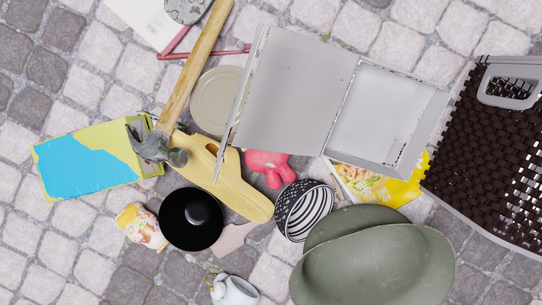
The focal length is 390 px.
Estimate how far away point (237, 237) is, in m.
0.76
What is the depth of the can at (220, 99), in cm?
69.0
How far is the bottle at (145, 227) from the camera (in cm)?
75.0
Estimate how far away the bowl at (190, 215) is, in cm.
74.6
